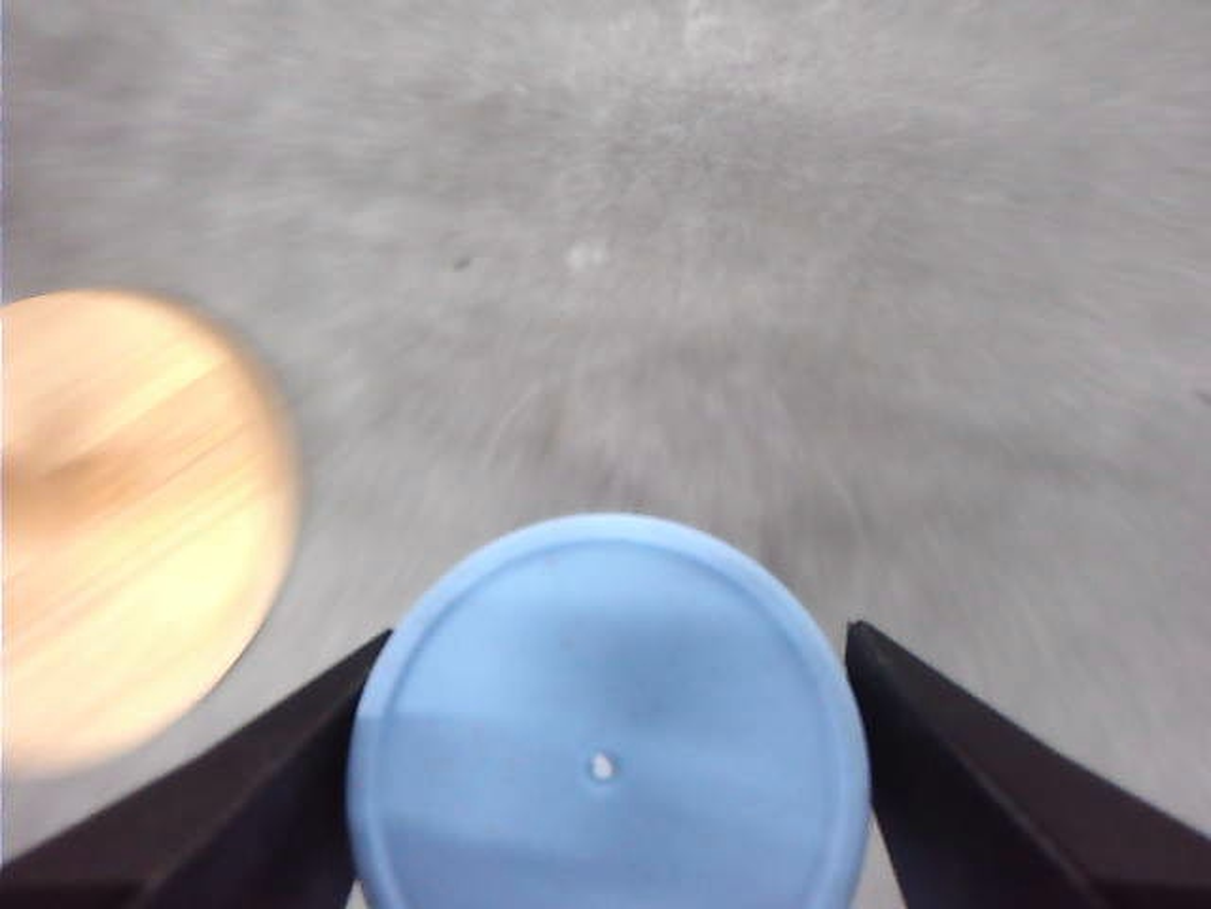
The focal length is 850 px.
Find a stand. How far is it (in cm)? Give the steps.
Location: (123, 531)
Edge pixels: (148, 297), (150, 737)
Span in pixels = √((150 - 148)² + (737 - 297)²) = 440 px
Actual span ≈ 13.5 cm
Depth = focal length · actual span / span in pixels = 850 · 13.5 / 440 = 26.1 cm
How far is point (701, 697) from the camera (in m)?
0.09
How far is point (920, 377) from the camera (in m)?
0.25
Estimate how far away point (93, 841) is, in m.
0.07
